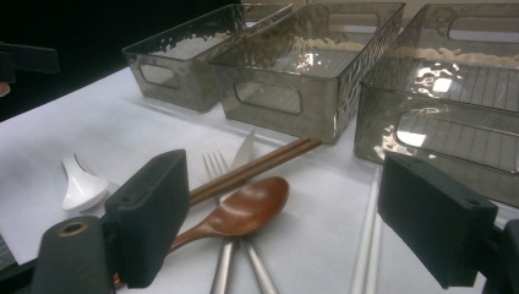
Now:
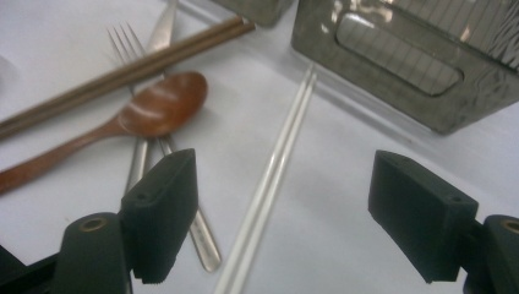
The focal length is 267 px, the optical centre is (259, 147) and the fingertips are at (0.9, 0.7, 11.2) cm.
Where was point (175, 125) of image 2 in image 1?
[262, 222]
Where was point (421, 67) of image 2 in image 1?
[494, 147]
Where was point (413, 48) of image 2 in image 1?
[478, 130]
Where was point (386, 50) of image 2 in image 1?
[450, 139]
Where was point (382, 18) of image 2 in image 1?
[438, 112]
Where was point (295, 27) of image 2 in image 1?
[356, 139]
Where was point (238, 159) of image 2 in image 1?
[324, 259]
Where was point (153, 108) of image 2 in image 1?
[241, 207]
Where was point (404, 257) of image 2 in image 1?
out of view
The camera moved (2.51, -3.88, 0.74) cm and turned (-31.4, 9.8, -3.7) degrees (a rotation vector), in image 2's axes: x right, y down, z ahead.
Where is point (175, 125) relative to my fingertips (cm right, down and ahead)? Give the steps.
In image 1: (262, 222)
Lens distortion: small
With the camera's turn undone = (262, 222) rotated by (31.4, -9.8, 3.7) degrees = (215, 70)
Disparity in y = 70 - 125 = -55 px
Pixels from centre = 70 - 147 = -77 px
Depth = (focal length * move down - pixels from centre * move ahead) / disparity = (267 * (-3.88) - (-77) * 0.74) / (-55) = (-1035.96 - (-56.98)) / (-55) = -978.98 / (-55) = 17.8 cm
Right of the camera = (x - centre x) * depth / focal length = (175 - 259) * 17.8 / 267 = -5.6 cm
Down from the camera = (y - centre y) * depth / focal length = (125 - 147) * 17.8 / 267 = -1.5 cm
From the fingertips = (right, down, depth) - fingertips = (-5.6, -1.5, 17.8) - (0.9, 0.7, 11.2) = (-6.5, -2.2, 6.6) cm
Would closing now pinch that exact spot? no
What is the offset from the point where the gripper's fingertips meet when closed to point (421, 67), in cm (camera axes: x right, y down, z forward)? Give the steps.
In image 1: (494, 147)
Lens distortion: small
With the camera's turn undone = (494, 147) rotated by (31.4, -9.8, 3.7) degrees = (452, 10)
Disparity in y = 10 - 67 = -57 px
Pixels from centre = 10 - 147 = -137 px
Depth = (focal length * move down - pixels from centre * move ahead) / disparity = (267 * (-3.88) - (-137) * 0.74) / (-57) = (-1035.96 - (-101.38)) / (-57) = -934.58 / (-57) = 16.4 cm
Right of the camera = (x - centre x) * depth / focal length = (421 - 259) * 16.4 / 267 = 10.0 cm
Down from the camera = (y - centre y) * depth / focal length = (67 - 147) * 16.4 / 267 = -4.9 cm
From the fingertips = (right, down, depth) - fingertips = (10.0, -4.9, 16.4) - (0.9, 0.7, 11.2) = (9.1, -5.6, 5.2) cm
Would closing now pinch that exact spot? no
